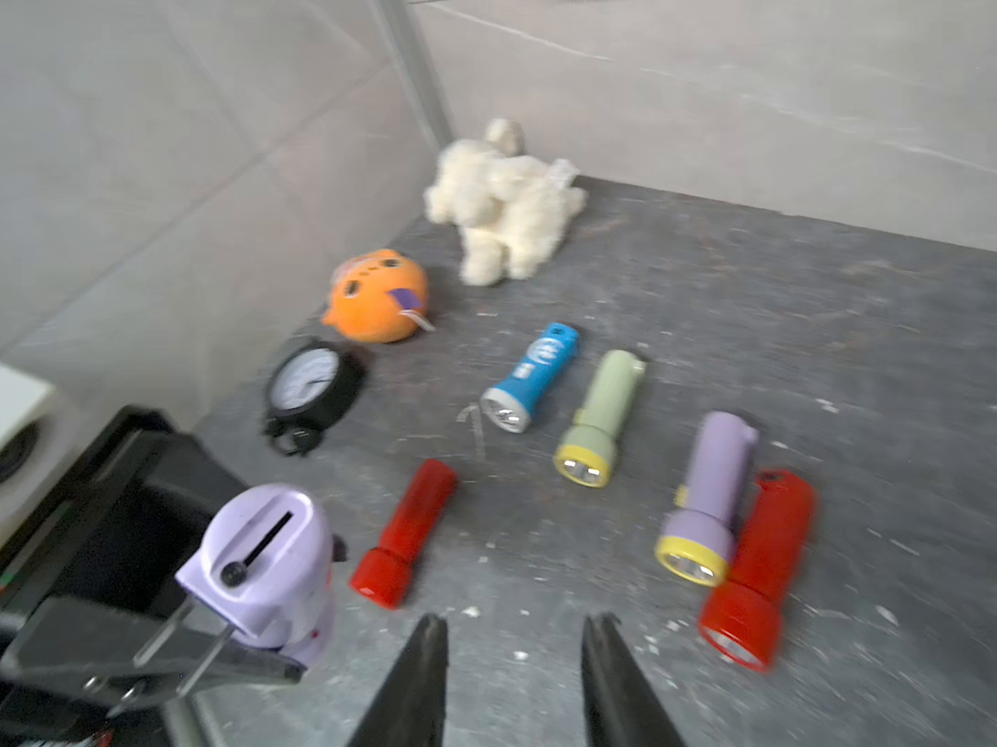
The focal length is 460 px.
Before the grasp: does the clock fit within a 8 centimetres grip aperture? Reply YES or NO. NO
Tell me how wide the orange plush fish is. A rough figure will do. 12 centimetres
Now find how far the purple flashlight near column 693, row 548 is from the orange plush fish near column 380, row 284. A rough figure will do. 41 centimetres
In this picture, how far from the camera is the clock? A rough figure will do. 56 centimetres
